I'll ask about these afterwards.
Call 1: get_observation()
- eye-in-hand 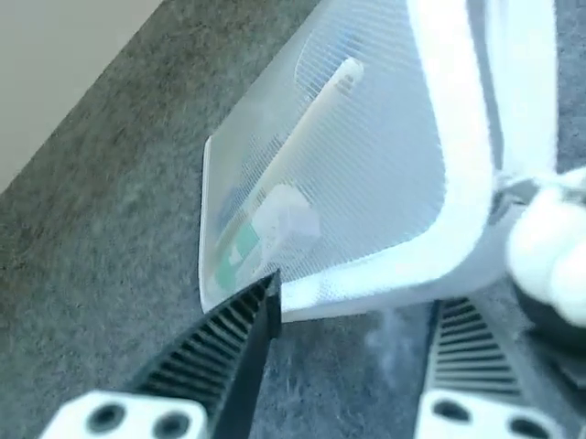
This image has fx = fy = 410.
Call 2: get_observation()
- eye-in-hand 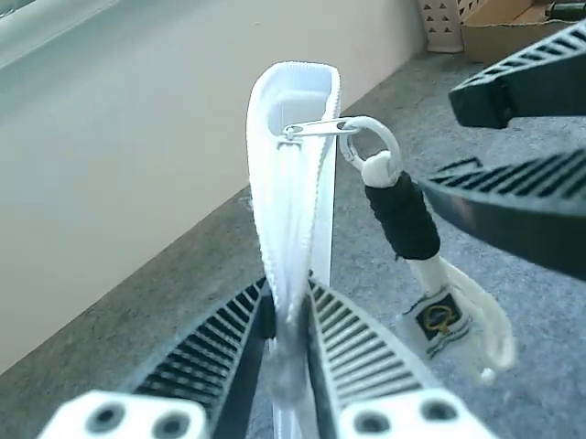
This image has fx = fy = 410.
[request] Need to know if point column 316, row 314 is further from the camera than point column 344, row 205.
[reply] No.
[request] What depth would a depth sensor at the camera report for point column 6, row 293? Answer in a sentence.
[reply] The range from the camera to point column 6, row 293 is 41.6 centimeters.
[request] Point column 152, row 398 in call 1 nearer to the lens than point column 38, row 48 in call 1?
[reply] Yes.
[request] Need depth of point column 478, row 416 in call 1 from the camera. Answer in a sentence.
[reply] The scene depth at point column 478, row 416 in call 1 is 7.0 centimeters.
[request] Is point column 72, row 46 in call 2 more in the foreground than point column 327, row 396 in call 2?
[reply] No.
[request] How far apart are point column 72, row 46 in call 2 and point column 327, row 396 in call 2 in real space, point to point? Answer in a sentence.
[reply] The straight-line distance between point column 72, row 46 in call 2 and point column 327, row 396 in call 2 is 42.0 centimeters.
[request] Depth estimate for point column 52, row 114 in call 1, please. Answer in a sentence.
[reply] The range from the camera to point column 52, row 114 in call 1 is 35.9 centimeters.
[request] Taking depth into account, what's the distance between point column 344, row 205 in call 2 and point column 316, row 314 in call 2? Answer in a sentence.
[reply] Point column 344, row 205 in call 2 and point column 316, row 314 in call 2 are 34.1 centimeters apart.
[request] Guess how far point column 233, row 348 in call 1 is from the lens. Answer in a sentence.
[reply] Seen from the camera, point column 233, row 348 in call 1 lies at a depth of 9.8 centimeters.
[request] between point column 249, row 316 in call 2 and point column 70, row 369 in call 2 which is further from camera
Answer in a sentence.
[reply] Comparing point column 249, row 316 in call 2 with point column 70, row 369 in call 2, the object at greater depth is point column 70, row 369 in call 2.
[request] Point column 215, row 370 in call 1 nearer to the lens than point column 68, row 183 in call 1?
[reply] Yes.
